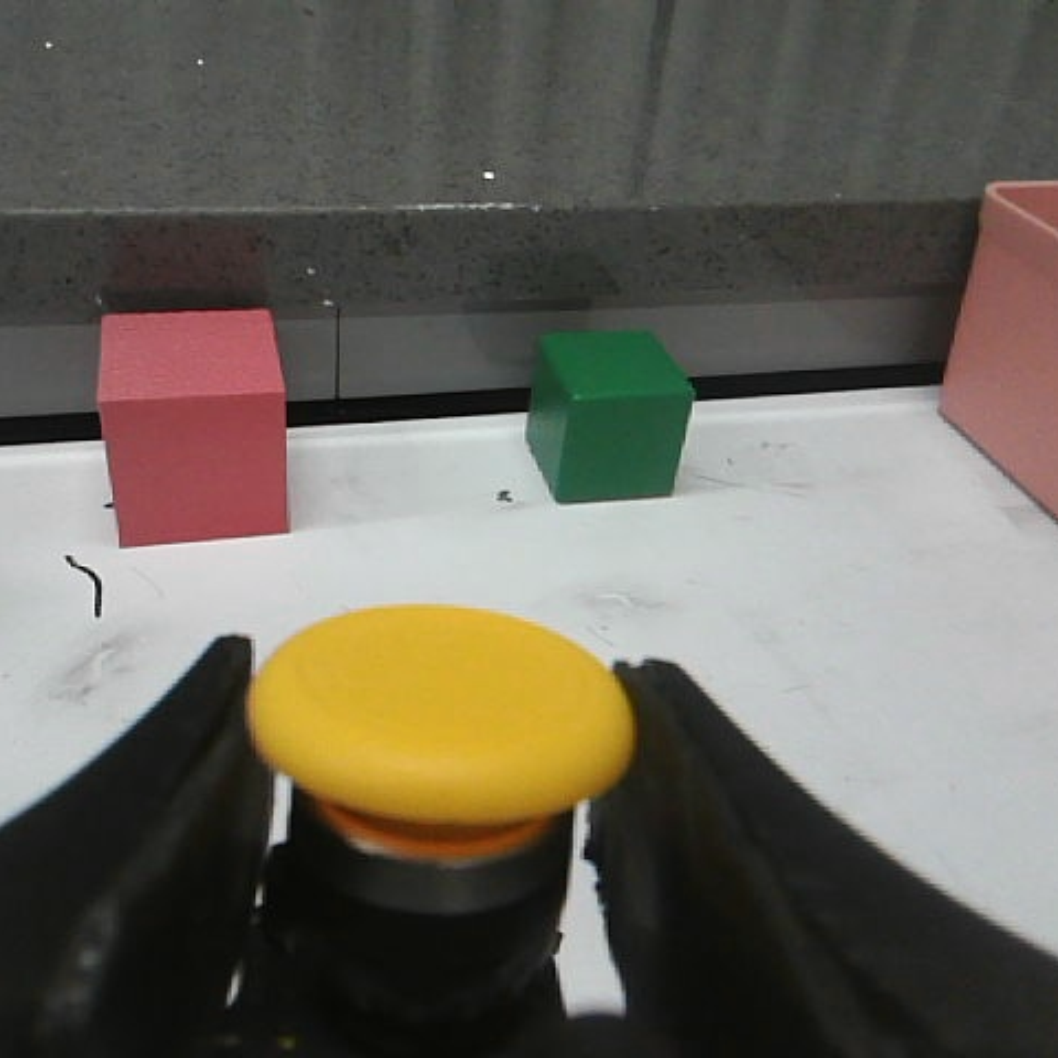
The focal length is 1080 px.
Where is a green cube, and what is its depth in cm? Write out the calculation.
Position in the image: (609, 417)
Opposite edges: (610, 331), (610, 499)
Size in pixels = 499 - 331 = 168 px
Real size ≈ 6.7 cm
Depth = focal length · real size / size in pixels = 1080 · 6.7 / 168 = 43.1 cm
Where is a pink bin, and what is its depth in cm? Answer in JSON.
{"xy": [1054, 362], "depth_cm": 41.4}
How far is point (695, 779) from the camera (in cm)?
9.3
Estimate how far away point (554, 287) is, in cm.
43.7
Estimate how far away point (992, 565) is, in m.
0.403
